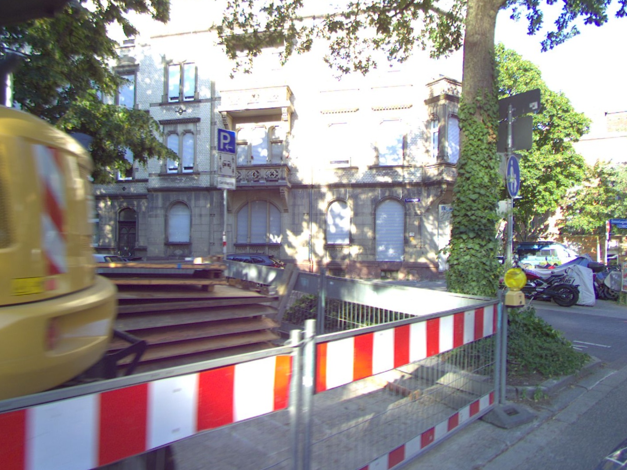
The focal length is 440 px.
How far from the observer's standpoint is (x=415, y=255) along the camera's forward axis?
69.3ft

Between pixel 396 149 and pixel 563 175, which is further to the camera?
pixel 563 175

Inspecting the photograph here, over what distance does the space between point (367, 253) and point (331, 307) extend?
47.0 ft

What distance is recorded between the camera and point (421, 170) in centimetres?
2112

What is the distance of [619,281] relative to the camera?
1557cm

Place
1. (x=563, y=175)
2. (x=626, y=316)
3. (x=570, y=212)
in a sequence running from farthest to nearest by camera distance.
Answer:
(x=570, y=212) > (x=563, y=175) > (x=626, y=316)

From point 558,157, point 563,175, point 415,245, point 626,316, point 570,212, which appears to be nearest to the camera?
point 626,316

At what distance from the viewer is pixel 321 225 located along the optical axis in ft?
71.4

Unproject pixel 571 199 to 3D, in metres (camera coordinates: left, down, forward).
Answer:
(-25.20, -3.37, 46.24)

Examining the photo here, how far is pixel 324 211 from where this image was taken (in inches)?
858

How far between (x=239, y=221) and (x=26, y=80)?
2047 cm

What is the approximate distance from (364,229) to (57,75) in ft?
65.1

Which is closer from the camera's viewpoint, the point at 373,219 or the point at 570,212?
the point at 373,219

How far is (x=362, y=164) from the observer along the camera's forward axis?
70.7 feet

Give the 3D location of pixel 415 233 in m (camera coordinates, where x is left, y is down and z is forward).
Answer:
(-4.69, -0.10, 21.12)

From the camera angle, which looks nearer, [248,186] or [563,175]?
[248,186]

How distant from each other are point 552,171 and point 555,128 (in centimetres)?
277

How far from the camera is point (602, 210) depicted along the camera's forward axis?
48.6 meters

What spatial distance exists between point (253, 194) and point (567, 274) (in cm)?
1396

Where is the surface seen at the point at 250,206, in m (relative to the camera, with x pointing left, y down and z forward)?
(3.25, -1.41, 22.29)

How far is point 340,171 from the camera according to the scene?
2169cm

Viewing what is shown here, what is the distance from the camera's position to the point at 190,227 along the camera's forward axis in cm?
2288

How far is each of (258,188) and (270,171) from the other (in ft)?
4.76
